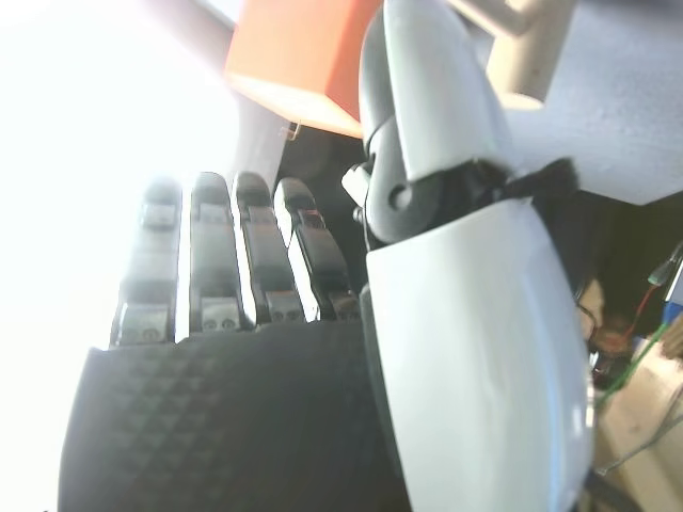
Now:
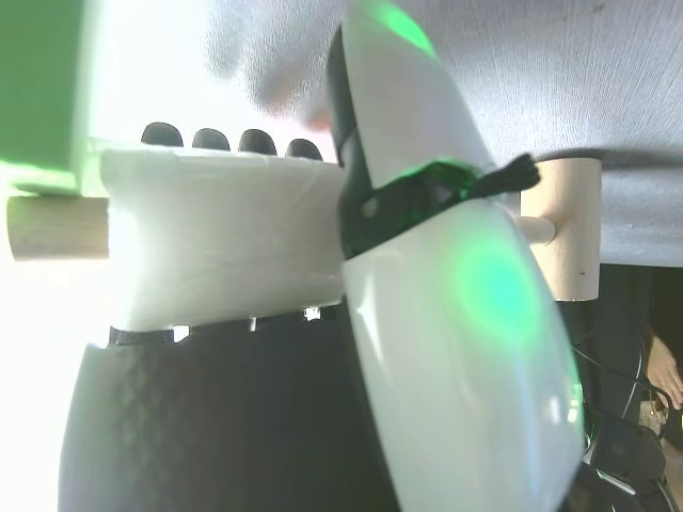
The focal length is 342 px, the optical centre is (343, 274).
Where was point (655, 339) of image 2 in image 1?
[594, 282]
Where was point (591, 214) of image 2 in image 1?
[556, 22]
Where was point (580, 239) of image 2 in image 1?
[540, 40]
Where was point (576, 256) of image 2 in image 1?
[533, 54]
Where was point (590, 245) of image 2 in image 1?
[547, 50]
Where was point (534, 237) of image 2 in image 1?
[503, 24]
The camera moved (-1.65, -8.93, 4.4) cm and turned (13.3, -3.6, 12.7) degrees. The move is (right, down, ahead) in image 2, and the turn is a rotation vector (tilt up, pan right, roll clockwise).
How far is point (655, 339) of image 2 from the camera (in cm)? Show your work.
In image 1: (594, 282)
Lens distortion: too large to triangulate
Estimated depth: about 69.0 cm
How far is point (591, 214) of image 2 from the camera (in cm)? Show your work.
In image 1: (556, 22)
Lens distortion: too large to triangulate
Estimated depth: about 15.2 cm
